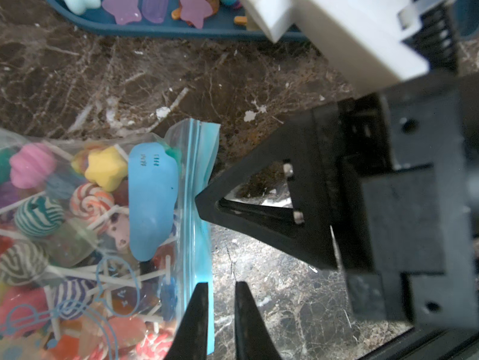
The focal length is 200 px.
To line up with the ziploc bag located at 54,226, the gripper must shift left.
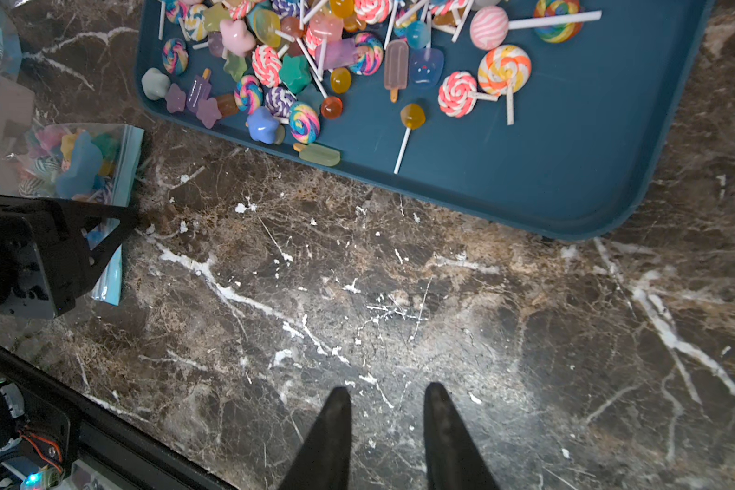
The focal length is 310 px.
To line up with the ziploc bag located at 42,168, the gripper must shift left.
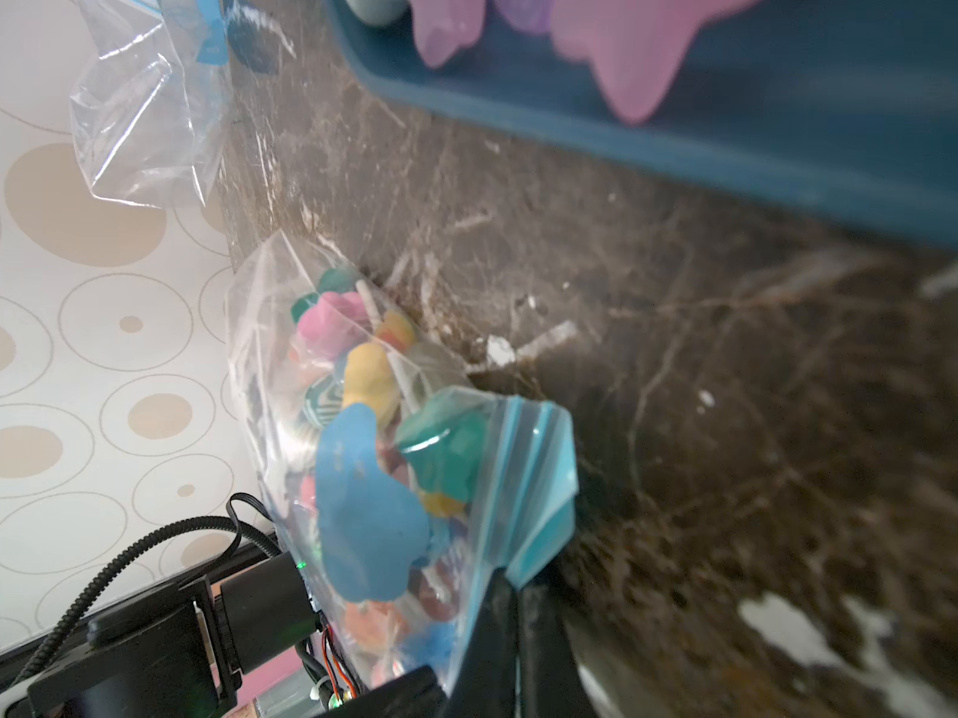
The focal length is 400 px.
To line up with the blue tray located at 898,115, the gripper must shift right.
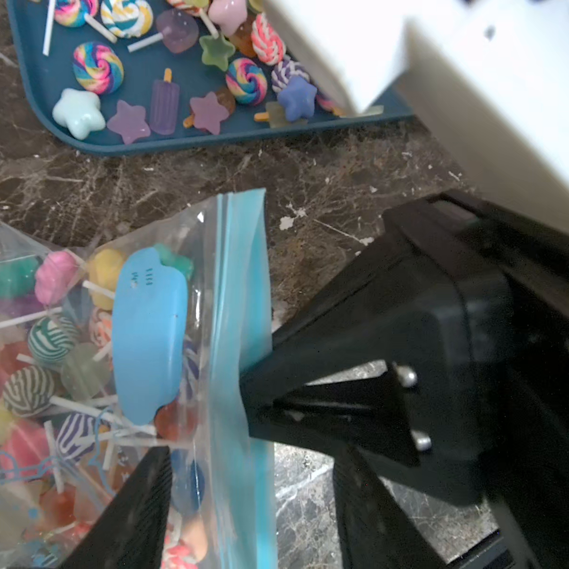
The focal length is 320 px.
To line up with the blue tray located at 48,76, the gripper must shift left.
